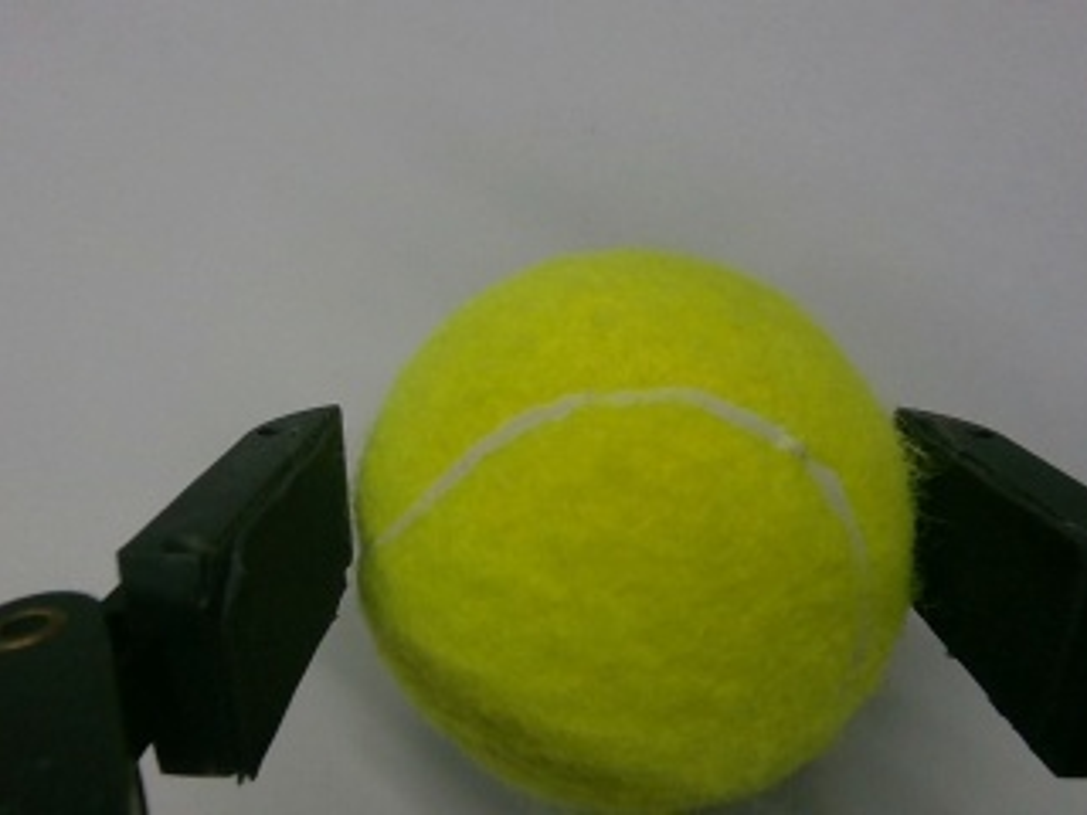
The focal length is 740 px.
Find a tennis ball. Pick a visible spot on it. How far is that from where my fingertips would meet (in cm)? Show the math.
Where the fingertips would meet: pixel (611, 449), depth ≈ 11.2 cm
Tennis ball: pixel (636, 507), depth ≈ 5.7 cm
Forward = object depth − fingertip depth = 5.7 − 11.2 = -5.5 cm
Right of the fingertips ≈ -0.2 cm
Down from the fingertips ≈ 0.1 cm
Distance = √(forward² + right² + down²) = √((-5.5)² + (-0.2)² + 0.1²) = 5.5 cm
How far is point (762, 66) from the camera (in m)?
0.164
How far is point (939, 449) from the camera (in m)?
0.082
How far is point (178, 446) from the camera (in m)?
0.138
